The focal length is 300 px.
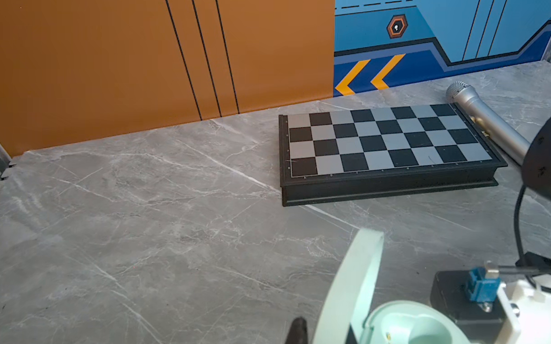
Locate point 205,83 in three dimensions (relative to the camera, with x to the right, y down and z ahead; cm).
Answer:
(-12.5, -15.5, 58.5)

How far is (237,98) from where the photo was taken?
61.2cm

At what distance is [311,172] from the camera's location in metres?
0.41

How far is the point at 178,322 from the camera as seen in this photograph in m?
0.34

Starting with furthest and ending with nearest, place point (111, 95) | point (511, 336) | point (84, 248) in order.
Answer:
point (111, 95), point (84, 248), point (511, 336)

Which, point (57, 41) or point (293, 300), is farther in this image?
point (57, 41)

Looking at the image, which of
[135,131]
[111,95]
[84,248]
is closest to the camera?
[84,248]

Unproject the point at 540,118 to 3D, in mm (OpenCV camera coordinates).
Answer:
(496, -93, 497)

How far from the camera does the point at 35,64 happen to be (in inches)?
20.58

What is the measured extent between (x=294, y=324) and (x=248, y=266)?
288mm

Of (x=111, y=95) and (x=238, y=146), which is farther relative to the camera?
(x=111, y=95)

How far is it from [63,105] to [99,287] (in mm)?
334

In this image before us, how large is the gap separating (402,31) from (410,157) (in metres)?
0.31

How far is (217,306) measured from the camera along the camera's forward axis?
0.34 meters

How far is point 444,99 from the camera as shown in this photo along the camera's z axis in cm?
57.2

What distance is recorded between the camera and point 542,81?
1.916 feet

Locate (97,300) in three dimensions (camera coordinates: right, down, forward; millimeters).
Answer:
(-188, 130, 369)

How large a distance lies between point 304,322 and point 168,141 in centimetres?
50.9

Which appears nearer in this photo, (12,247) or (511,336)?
(511,336)

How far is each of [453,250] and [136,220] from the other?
0.41 m

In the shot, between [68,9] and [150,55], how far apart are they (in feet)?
0.37

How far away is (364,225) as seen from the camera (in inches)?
15.27

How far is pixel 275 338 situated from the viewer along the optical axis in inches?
12.26
